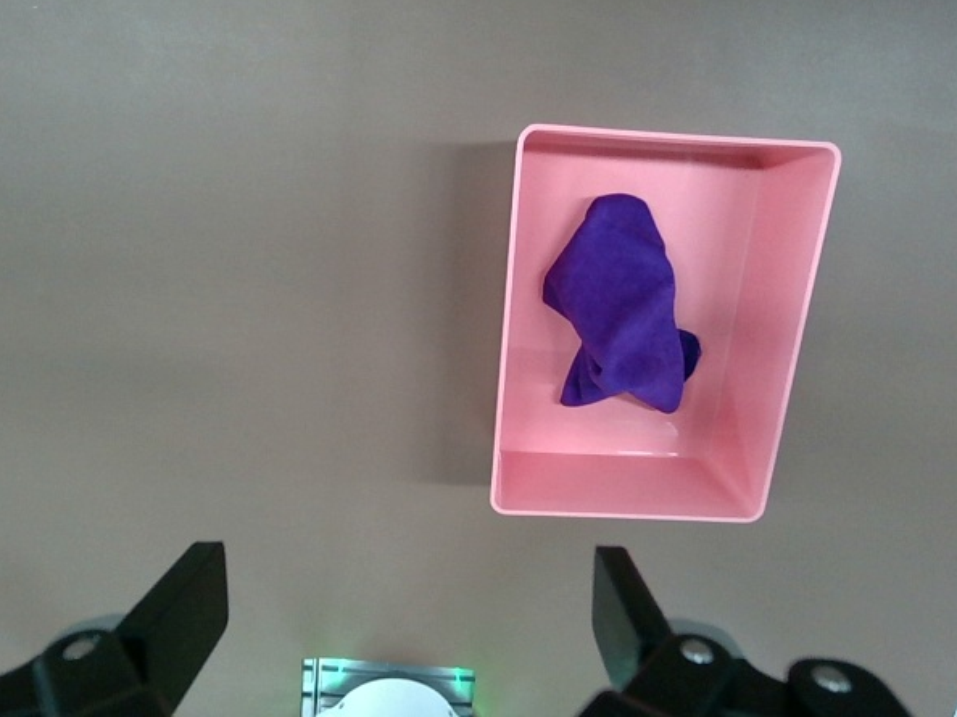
left/right shift for the fabric at (609, 282): right by 15 cm
jaw tips to the fabric at (609, 282) forward along the gripper's axis: 39 cm
